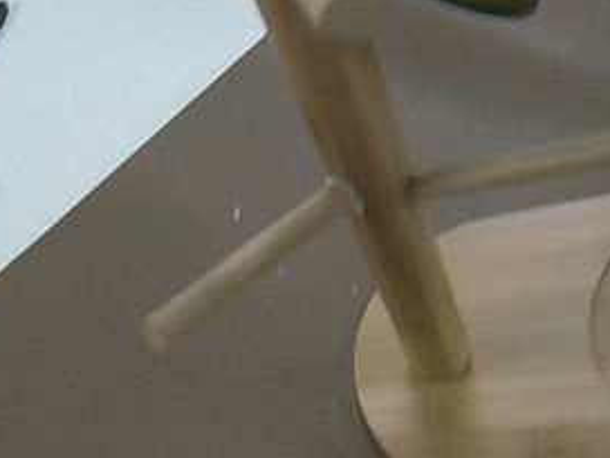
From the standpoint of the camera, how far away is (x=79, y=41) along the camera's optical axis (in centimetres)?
76.5

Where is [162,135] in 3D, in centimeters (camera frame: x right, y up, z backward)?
(-7.4, 4.8, -53.7)

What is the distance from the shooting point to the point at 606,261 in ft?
1.37

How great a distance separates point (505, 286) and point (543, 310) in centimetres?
1.9

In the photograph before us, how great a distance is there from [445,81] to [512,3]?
23.5 cm

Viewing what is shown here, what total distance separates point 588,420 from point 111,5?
1.731ft

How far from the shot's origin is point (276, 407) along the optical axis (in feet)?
1.41

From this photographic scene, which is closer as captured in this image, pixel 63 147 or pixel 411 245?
pixel 411 245

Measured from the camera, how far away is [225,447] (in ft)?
1.40

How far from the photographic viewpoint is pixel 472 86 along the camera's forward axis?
499 mm

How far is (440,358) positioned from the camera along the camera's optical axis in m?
0.39

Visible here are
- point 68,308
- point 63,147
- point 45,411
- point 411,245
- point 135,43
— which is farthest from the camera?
point 135,43

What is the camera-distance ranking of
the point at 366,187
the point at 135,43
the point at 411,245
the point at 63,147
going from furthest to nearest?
1. the point at 135,43
2. the point at 63,147
3. the point at 411,245
4. the point at 366,187

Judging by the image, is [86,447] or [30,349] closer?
[86,447]

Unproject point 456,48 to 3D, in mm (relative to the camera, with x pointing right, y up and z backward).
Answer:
(74, 89, -516)

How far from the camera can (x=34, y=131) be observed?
2.357 feet

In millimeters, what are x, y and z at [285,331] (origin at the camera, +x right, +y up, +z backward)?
(-8, -44, -449)

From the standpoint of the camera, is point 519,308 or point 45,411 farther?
point 45,411

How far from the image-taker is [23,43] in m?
0.78

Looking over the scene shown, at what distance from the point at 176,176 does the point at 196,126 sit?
1.25 inches

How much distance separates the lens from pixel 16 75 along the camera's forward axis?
76.0 cm

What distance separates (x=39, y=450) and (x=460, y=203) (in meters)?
0.21

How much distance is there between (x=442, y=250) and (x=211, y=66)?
0.32 m
